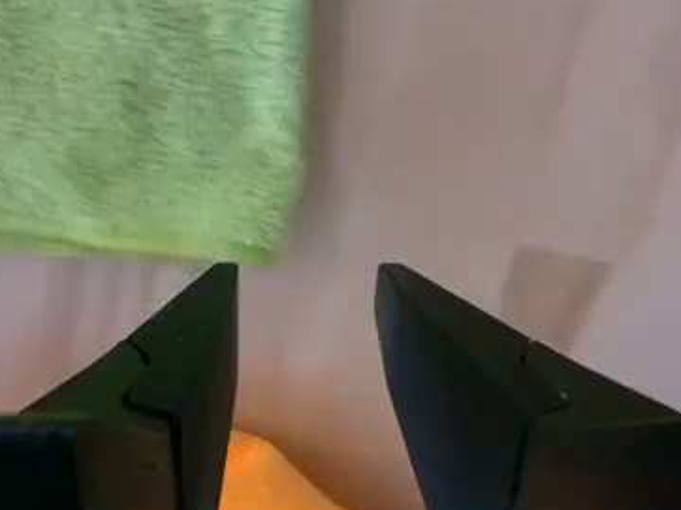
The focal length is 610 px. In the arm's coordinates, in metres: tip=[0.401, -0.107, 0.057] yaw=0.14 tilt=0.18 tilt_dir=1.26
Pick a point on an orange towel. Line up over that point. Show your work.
Orange towel: at (268, 492)
Spot straight below the gripper: (281, 212)
Gap right in the image ≈ -0.006 m
Gap up in the image ≈ -0.071 m
Image right, in the arm's axes = (cos(yaw), sin(yaw)) = (cos(0.14), sin(0.14)) = (0.990, 0.140)
Image up, in the arm's axes = (-sin(yaw), cos(yaw)) = (-0.140, 0.990)
Move = gap right × image right + gap up × image up = -0.006 × (0.990, 0.140) + (-0.071) × (-0.140, 0.990) = (0.004, -0.071) m
New position = tip + move = (0.401, -0.107) + (0.004, -0.071) = (0.405, -0.178) m
Length of the move = √(0.004² + (-0.071)²) = 0.071 m
Lined up before the move (within 0.02 m)? 0.071 ≥ 0.02, so no
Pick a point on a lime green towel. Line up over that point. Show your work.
Lime green towel: at (4, 34)
Spot straight below the gripper: (281, 212)
Gap right in the image ≈ -0.072 m
Gap up in the image ≈ 0.050 m
Image right, in the arm's axes = (cos(yaw), sin(yaw)) = (cos(0.14), sin(0.14)) = (0.990, 0.140)
Image up, in the arm's axes = (-sin(yaw), cos(yaw)) = (-0.140, 0.990)
Move = gap right × image right + gap up × image up = -0.072 × (0.990, 0.140) + 0.050 × (-0.140, 0.990) = (-0.078, 0.039) m
New position = tip + move = (0.401, -0.107) + (-0.078, 0.039) = (0.323, -0.068) m
Length of the move = √((-0.078)² + 0.039²) = 0.087 m
Lined up before the move (within 0.02 m)? 0.087 ≥ 0.02, so no
